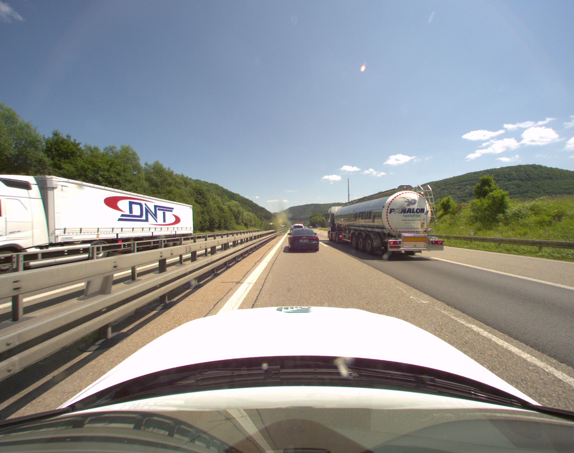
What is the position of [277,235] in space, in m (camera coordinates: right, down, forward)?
(-1.89, 1.46, 29.73)

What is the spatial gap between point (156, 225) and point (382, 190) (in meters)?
16.5

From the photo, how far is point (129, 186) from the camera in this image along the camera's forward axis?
30.1 m

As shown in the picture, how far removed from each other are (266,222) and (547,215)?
25181 mm

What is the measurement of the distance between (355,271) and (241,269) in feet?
12.8

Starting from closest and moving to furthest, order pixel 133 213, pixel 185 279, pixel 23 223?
1. pixel 185 279
2. pixel 23 223
3. pixel 133 213

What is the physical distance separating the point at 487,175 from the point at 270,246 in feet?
107

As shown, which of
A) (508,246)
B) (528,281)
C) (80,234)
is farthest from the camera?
(508,246)

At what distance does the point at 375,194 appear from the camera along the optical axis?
12.4 metres

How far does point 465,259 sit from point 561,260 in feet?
11.8

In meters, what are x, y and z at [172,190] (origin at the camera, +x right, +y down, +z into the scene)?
(-25.82, -7.39, 46.92)

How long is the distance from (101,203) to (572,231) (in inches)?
1039

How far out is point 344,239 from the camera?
58.9 feet

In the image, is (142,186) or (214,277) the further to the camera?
(142,186)

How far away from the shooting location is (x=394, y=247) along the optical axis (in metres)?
8.58

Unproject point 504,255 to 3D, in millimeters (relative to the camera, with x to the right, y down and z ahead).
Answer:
(10615, 1467, 10702)

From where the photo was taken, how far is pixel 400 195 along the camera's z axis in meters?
9.32

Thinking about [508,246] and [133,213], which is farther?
[133,213]

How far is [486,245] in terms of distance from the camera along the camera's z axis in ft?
42.6

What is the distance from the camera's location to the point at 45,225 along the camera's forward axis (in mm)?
9282

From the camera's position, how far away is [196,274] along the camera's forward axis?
185 inches

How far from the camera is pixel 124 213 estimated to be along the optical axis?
1366 centimetres

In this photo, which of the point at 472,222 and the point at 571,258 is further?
the point at 472,222
